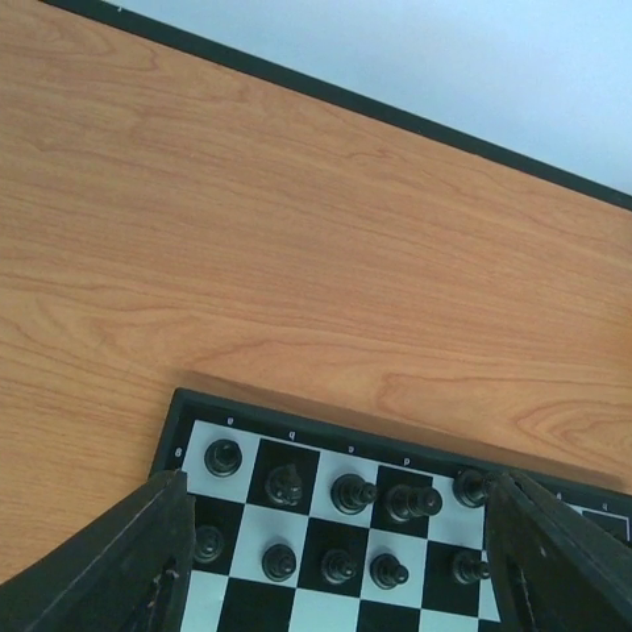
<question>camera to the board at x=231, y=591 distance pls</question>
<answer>Somewhere near 227 millimetres.</answer>
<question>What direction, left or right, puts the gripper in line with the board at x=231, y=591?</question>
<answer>Left, that's it.</answer>
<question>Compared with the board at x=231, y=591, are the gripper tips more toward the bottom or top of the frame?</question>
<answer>The gripper tips are nearer the top of the frame than the board at x=231, y=591.</answer>
